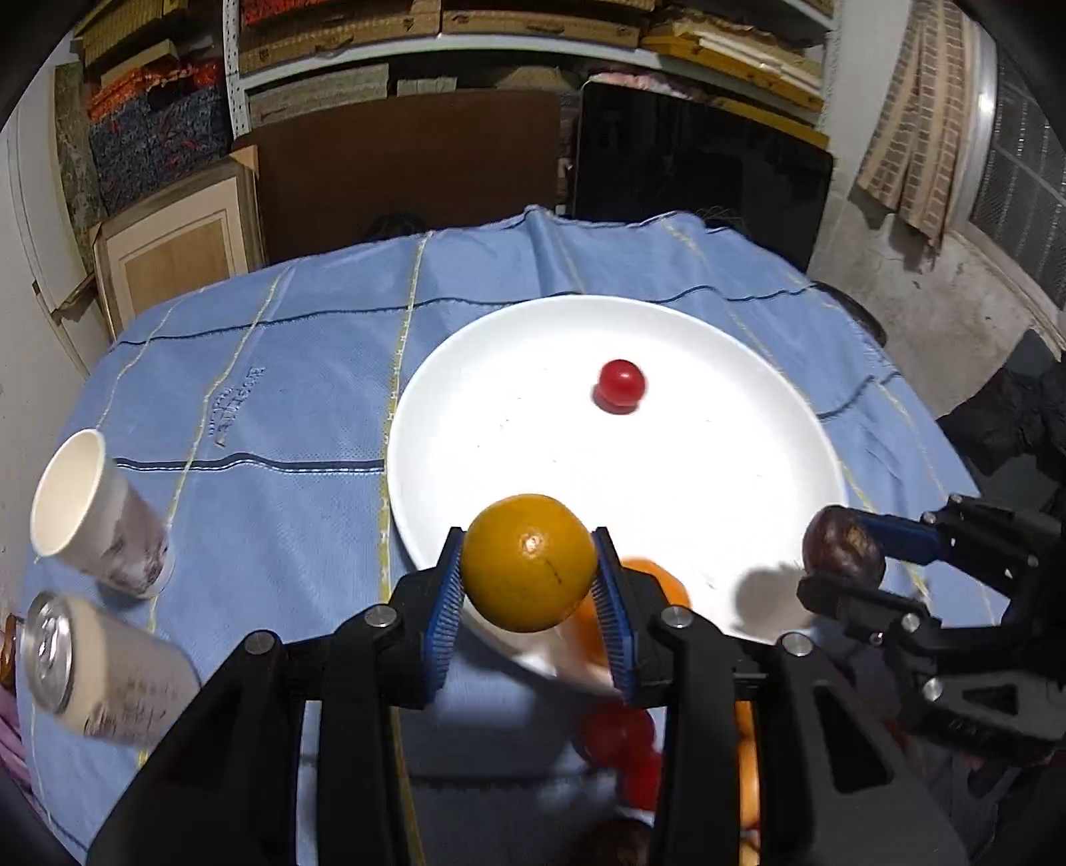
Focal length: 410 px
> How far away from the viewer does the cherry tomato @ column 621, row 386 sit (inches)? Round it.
Approximately 9 inches.
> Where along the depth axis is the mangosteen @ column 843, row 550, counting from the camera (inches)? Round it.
I'd say 4 inches.
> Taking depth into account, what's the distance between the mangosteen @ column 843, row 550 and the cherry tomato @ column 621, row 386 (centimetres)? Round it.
Best guess: 16 centimetres.
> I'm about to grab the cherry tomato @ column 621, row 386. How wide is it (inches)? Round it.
Looks like 1 inch.
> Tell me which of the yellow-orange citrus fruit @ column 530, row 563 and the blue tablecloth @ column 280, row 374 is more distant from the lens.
The farther one is the blue tablecloth.
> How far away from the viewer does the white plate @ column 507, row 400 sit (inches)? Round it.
I'd estimate 10 inches.
